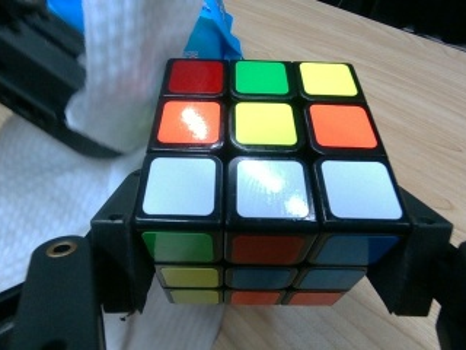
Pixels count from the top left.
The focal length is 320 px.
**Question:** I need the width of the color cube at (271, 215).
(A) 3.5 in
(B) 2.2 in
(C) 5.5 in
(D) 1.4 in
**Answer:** (B) 2.2 in

